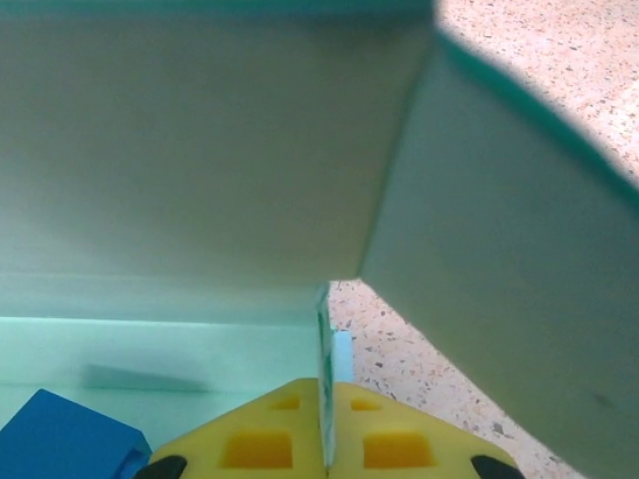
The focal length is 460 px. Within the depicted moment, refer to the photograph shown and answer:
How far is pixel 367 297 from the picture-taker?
199mm

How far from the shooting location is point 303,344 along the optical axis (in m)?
0.14

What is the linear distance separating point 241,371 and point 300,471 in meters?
0.10

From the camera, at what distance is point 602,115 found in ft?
0.89

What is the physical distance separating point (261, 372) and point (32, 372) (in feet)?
0.28

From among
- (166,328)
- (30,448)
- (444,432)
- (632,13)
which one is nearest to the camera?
(444,432)

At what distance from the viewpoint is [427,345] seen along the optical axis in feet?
0.61

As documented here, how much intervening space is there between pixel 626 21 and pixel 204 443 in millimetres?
407

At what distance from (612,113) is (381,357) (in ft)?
0.70

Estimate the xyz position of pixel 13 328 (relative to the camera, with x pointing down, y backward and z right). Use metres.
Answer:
(0.028, -0.145, -0.098)

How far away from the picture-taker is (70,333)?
0.14m

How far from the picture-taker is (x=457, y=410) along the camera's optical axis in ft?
0.56

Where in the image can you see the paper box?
(180,152)

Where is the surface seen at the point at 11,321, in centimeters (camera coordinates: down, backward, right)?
(2.6, -14.2, -9.7)

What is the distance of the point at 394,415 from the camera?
7.5 centimetres

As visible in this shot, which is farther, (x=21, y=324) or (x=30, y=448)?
(x=21, y=324)

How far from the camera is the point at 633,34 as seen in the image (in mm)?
322

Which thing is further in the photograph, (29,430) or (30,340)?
(30,340)
